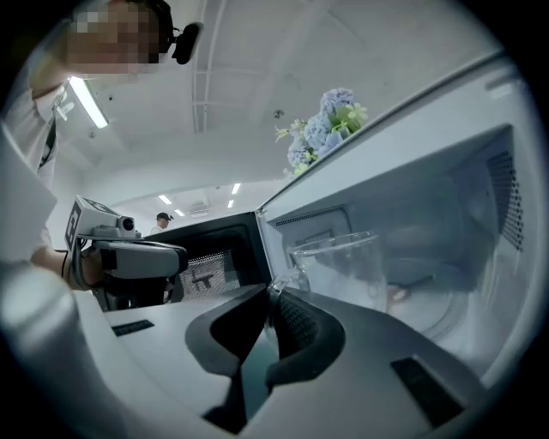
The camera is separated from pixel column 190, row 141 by 2.2 m.
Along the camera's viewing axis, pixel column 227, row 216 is 0.2 m out.
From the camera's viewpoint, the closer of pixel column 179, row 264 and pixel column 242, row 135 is pixel column 179, row 264.
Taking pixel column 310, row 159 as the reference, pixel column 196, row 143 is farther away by 2.1 m.
